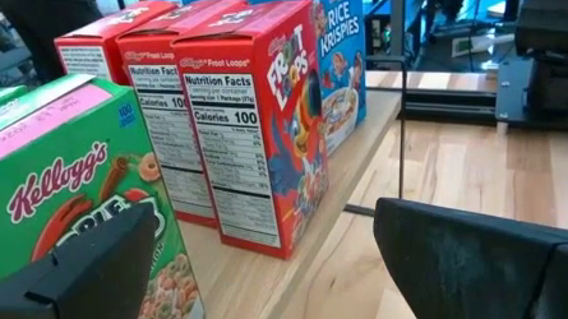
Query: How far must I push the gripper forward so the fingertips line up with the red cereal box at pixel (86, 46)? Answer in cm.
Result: 14.2 cm forward.
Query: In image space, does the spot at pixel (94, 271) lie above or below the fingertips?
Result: In the picture, the spot at pixel (94, 271) is below the fingertips.
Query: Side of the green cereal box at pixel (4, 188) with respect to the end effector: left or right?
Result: Left for the green cereal box at pixel (4, 188).
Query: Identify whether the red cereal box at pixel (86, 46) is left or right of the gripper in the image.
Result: Confirmed: left.
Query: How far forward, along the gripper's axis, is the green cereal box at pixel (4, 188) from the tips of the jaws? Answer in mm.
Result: Close to 10 mm.
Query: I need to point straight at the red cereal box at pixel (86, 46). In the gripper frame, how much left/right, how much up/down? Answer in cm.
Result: Move 8.9 cm left and 3.0 cm up.
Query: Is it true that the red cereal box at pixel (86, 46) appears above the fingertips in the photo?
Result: Yes.
